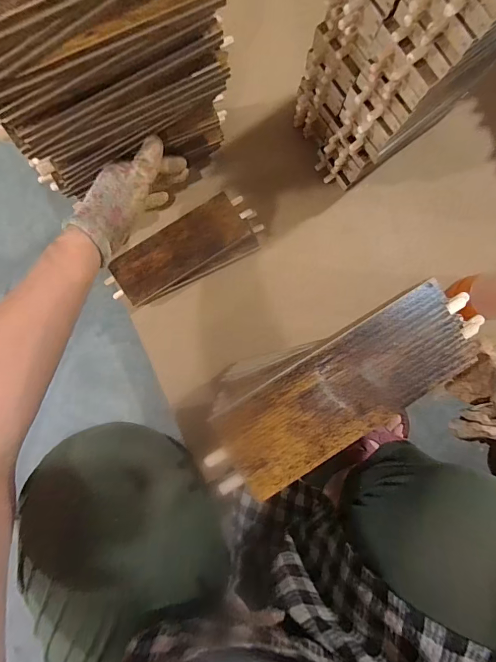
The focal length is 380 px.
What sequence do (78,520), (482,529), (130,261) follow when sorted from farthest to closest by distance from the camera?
(130,261) → (78,520) → (482,529)

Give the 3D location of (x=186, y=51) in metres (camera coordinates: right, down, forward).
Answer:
(-0.048, -0.223, 0.311)

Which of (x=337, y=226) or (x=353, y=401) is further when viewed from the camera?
(x=337, y=226)

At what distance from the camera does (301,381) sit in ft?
0.841

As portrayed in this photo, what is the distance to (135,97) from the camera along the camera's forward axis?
1.096 feet

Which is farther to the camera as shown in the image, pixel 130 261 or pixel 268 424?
pixel 130 261

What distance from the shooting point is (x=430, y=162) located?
53.2cm

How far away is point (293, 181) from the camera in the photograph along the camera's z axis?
0.527 meters

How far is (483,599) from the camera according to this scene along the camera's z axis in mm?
224

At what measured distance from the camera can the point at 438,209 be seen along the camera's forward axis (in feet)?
1.759

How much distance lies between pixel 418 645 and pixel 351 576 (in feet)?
0.201

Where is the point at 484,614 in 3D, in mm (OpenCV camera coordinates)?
(142, 170, 222)

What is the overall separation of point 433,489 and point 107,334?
0.546 meters

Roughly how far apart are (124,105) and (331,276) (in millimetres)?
315

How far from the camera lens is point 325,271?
524 millimetres

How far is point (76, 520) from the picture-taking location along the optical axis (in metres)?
0.270

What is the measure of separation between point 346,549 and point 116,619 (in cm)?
17.6

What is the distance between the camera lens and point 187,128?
16.15 inches

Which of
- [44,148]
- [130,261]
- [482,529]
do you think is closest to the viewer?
[482,529]

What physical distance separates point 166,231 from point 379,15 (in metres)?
0.311

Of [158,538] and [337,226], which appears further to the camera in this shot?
[337,226]

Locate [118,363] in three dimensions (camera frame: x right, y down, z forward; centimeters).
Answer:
(-21.4, 5.3, 65.9)

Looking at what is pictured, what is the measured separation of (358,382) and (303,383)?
0.037 metres
